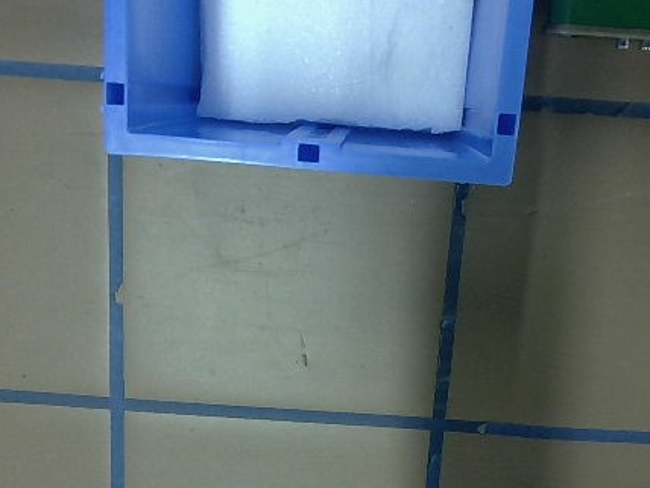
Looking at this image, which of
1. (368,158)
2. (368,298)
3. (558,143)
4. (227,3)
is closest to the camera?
(368,158)

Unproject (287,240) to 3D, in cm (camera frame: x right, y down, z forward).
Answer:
(-2.6, -0.2, 48.8)

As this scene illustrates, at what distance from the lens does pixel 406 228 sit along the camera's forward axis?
482mm

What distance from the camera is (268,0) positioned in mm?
433

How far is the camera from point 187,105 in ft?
1.409

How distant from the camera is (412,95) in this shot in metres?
0.440

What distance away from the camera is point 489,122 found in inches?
13.83

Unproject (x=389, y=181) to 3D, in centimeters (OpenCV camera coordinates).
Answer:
(4.4, -4.2, 47.5)

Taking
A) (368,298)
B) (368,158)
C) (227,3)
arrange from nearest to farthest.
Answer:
(368,158) < (227,3) < (368,298)

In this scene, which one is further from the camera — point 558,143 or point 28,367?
point 28,367

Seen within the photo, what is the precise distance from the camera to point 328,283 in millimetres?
493

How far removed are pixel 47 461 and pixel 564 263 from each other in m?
0.406

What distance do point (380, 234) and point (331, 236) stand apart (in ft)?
0.110

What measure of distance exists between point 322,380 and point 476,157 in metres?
0.230

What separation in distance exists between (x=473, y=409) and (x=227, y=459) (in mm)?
187

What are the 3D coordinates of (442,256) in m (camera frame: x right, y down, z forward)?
(0.082, 0.008, 0.484)

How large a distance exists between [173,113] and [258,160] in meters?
0.094

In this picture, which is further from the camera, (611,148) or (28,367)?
(28,367)

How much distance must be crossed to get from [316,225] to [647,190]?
227 millimetres

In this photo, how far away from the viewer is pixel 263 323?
1.647ft

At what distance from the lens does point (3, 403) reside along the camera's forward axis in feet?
1.729

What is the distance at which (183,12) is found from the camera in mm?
412

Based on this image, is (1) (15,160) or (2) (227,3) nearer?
(2) (227,3)
